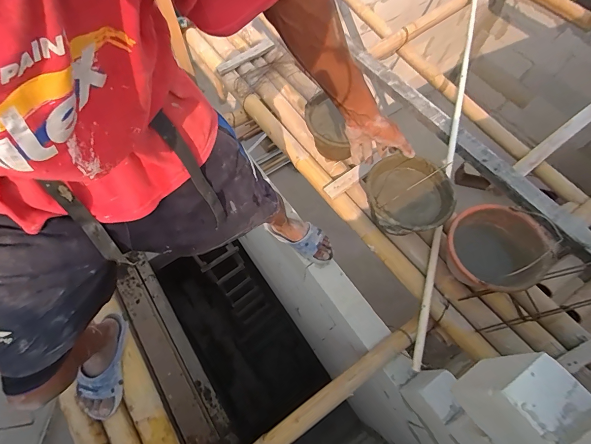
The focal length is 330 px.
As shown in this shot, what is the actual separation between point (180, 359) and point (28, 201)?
86.67 inches

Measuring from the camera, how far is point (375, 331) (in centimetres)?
106.8

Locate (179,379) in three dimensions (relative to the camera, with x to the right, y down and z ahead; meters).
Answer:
(-0.803, 1.079, 2.240)

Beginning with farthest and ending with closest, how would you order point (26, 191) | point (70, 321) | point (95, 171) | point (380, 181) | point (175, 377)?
point (175, 377) > point (380, 181) > point (70, 321) > point (26, 191) > point (95, 171)

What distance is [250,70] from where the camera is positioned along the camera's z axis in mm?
1379

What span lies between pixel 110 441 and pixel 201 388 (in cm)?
147.3

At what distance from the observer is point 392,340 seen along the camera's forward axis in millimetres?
1039

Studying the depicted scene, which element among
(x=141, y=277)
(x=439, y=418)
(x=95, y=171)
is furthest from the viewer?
(x=141, y=277)

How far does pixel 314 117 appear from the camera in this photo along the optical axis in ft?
3.947

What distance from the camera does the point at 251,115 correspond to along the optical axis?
4.319 ft

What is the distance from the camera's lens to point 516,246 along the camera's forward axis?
3.049 ft

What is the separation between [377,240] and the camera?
1.089m

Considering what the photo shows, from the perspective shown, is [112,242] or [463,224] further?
[463,224]

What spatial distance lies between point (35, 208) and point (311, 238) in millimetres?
861

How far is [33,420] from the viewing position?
3.564ft

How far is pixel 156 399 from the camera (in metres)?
0.900

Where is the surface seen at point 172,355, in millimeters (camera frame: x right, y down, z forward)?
(-878, 943, 2310)

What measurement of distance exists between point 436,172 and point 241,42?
1036 millimetres

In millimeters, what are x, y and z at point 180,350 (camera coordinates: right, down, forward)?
(-825, 912, 2332)

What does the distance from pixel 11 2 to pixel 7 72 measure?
0.126 ft

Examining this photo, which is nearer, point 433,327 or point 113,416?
point 113,416

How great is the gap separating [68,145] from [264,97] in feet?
3.859
